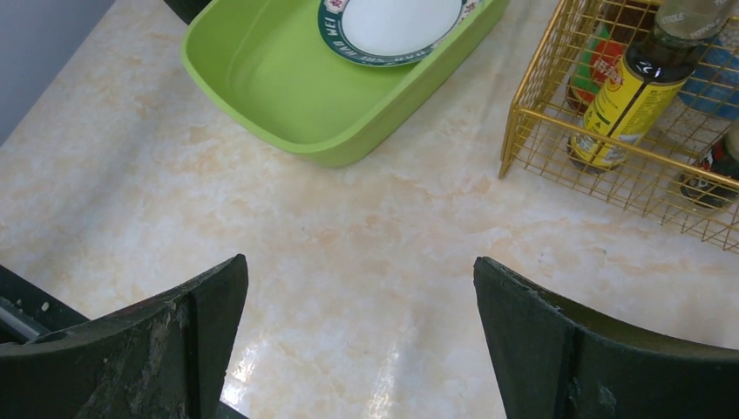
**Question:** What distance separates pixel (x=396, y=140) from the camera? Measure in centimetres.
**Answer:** Looks like 40.5cm.

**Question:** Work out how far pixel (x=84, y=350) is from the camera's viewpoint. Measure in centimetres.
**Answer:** 6.3cm.

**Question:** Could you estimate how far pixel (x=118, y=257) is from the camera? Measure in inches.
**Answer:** Close to 16.9in.

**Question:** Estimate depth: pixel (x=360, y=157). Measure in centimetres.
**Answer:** 38.6cm or so.

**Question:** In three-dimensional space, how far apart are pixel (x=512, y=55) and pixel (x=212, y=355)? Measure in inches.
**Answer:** 16.6in or so.

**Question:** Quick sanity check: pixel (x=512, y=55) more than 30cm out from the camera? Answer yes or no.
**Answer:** yes

